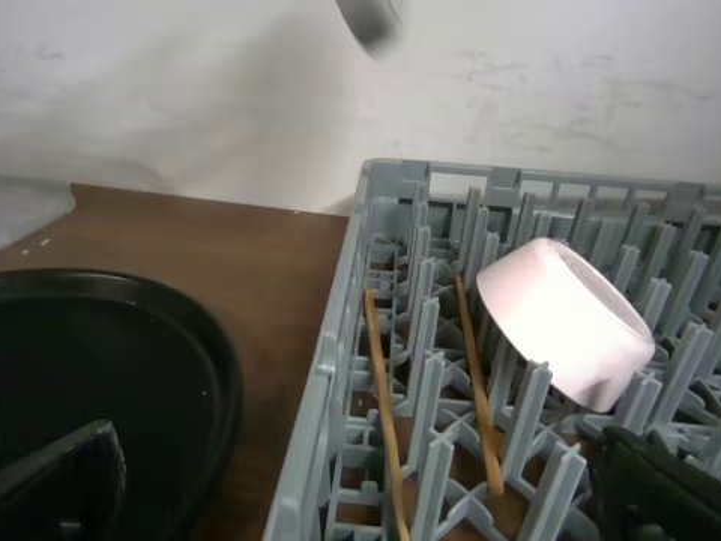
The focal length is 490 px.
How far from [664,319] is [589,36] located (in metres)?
0.296

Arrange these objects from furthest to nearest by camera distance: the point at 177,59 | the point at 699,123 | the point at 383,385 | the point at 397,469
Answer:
the point at 177,59, the point at 699,123, the point at 383,385, the point at 397,469

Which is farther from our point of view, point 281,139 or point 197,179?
point 197,179

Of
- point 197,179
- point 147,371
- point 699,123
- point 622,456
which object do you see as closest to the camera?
point 622,456

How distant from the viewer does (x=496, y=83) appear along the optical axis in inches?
21.39

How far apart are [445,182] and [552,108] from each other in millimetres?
143

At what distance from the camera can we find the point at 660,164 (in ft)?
1.803

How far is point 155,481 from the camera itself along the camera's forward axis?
0.938 feet

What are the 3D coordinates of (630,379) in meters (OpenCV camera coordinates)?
(0.158, 0.064, 0.287)

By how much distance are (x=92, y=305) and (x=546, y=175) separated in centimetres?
46.5

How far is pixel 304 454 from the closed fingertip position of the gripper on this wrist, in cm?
10.0

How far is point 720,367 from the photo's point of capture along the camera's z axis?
0.393 metres

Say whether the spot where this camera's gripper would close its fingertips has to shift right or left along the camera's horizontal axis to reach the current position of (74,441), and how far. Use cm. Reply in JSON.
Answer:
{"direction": "left", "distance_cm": 4.6}

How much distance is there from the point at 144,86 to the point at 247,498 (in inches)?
21.51

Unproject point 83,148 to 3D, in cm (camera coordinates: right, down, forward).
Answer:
(-39.5, -17.4, 68.0)

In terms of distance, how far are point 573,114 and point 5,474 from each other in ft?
1.938

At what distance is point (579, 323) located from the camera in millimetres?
278

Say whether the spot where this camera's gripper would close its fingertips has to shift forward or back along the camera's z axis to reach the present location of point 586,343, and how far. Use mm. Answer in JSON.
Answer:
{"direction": "forward", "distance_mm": 182}

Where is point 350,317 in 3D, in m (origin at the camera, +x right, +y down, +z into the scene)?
(-0.007, 0.031, 0.318)

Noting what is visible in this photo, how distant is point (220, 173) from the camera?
660mm

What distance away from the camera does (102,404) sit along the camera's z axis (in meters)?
0.336

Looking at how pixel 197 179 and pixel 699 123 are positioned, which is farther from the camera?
pixel 197 179

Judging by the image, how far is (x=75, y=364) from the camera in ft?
1.212

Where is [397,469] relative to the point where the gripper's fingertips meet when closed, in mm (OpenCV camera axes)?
(22, 74, 172)

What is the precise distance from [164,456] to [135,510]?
0.038 m

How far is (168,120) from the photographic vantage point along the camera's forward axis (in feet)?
2.090

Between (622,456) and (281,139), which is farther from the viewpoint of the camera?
(281,139)
